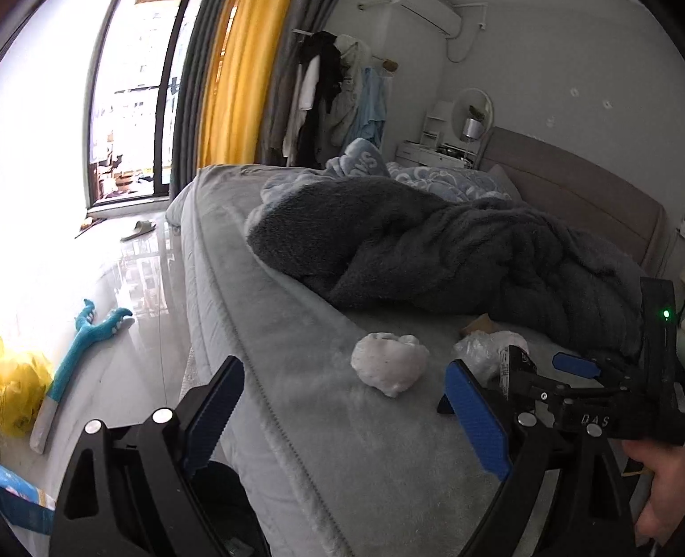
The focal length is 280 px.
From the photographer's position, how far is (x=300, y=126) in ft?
5.12

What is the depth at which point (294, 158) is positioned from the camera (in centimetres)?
170.5

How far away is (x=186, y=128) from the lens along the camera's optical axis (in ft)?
4.37

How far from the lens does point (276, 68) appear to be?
1.42 m

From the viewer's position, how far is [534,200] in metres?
1.53

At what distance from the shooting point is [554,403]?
0.12 meters

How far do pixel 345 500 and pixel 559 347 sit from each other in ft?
1.46

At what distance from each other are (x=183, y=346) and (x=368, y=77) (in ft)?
6.57

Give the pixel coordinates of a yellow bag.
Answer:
(13, 387)

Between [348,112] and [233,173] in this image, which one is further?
[348,112]

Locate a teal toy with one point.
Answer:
(87,342)

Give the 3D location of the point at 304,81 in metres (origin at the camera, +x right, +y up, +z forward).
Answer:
(-0.239, 1.235, 1.390)

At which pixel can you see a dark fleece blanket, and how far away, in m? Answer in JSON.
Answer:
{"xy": [435, 253], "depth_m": 0.342}

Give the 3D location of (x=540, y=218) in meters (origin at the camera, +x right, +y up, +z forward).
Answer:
(0.384, 0.119, 0.424)

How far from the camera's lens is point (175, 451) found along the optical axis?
0.190ft

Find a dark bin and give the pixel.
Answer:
(229, 517)

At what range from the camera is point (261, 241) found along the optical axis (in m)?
0.34

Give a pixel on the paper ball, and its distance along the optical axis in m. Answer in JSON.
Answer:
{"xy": [390, 363], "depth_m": 0.220}

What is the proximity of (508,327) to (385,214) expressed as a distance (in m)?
0.28

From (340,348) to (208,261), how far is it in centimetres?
27.4

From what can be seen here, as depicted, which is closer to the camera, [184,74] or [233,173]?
[233,173]

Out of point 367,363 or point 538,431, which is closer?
point 538,431
